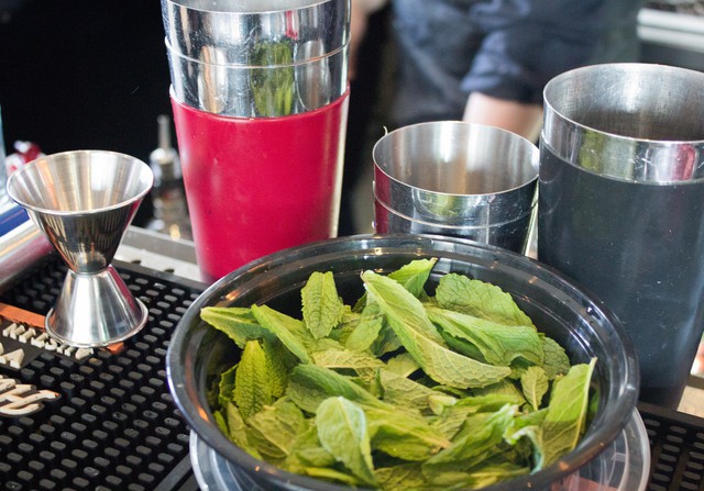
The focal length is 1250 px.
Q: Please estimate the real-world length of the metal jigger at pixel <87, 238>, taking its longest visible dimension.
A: 0.082 m
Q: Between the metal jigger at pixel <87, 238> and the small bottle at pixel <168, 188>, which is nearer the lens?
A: the metal jigger
